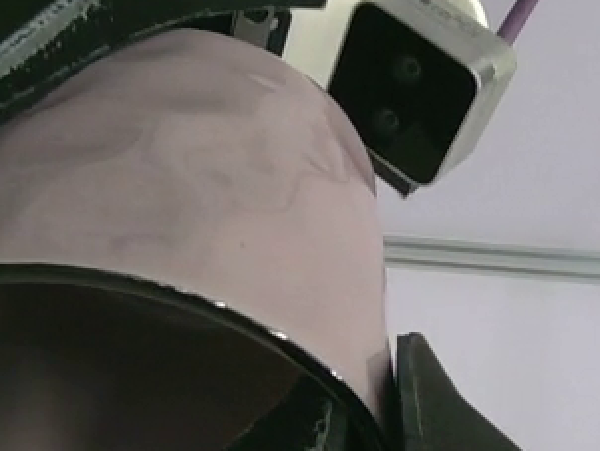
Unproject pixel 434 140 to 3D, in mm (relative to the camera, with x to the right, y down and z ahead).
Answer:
(37, -24, 213)

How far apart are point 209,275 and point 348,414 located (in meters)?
0.026

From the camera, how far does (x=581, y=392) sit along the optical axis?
81.0cm

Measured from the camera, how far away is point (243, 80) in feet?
0.461

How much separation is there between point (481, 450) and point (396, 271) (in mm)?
899

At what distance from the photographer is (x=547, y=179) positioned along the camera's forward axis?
0.847 meters

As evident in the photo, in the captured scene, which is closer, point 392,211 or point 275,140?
point 275,140

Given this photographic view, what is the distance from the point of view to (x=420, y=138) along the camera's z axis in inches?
8.49

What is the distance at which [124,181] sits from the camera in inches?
4.23

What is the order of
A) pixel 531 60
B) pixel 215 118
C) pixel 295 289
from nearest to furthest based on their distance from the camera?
pixel 295 289 → pixel 215 118 → pixel 531 60

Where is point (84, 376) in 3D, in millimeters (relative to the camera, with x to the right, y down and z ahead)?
(-42, 30, 158)

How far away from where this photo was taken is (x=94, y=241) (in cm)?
9.6

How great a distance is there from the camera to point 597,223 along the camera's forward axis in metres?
0.871

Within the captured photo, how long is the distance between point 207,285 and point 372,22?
0.431ft

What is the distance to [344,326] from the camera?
0.356 feet

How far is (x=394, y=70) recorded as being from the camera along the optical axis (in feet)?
0.691

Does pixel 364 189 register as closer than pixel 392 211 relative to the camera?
Yes

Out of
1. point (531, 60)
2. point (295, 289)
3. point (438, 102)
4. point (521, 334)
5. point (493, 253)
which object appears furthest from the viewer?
point (493, 253)

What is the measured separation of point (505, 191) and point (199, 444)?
0.768 metres

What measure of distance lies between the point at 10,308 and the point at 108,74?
4.9 cm

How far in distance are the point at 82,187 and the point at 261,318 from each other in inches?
1.18

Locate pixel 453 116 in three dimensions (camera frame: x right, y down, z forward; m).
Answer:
(0.041, -0.029, 0.206)
